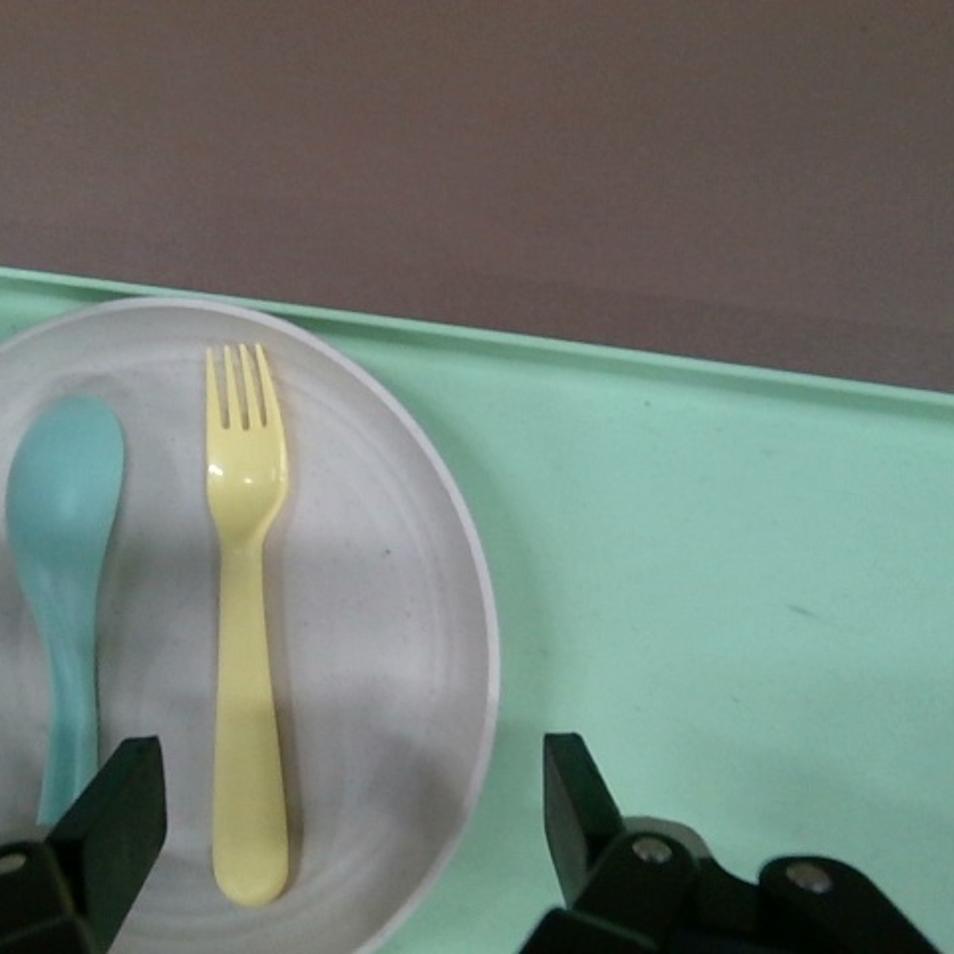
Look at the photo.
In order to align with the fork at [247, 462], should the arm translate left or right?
I'd say left.
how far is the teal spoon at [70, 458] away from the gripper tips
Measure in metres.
0.127 m away.
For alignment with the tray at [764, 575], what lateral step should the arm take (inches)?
About 4.3 in to the right.
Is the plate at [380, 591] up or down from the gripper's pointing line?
In the gripper's own frame, the vertical direction toward the plate at [380, 591] is up.
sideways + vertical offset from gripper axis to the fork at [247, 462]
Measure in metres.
In the end effector's frame, pointing the fingers straight at the fork at [247, 462] calls for a shift of 0.034 m to the left and 0.057 m up.
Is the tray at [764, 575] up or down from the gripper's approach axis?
In gripper coordinates, pointing straight at the tray at [764, 575] requires the gripper to move up.
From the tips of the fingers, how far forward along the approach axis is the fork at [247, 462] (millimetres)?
About 69 mm, forward only.
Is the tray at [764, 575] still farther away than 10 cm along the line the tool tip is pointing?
no
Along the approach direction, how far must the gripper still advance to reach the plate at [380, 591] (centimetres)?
6.2 cm from the fingertips.
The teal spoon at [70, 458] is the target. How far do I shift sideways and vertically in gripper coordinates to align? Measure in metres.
It's 0.087 m to the left and 0.059 m up in the gripper's frame.
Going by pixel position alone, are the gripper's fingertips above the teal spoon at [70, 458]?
No.
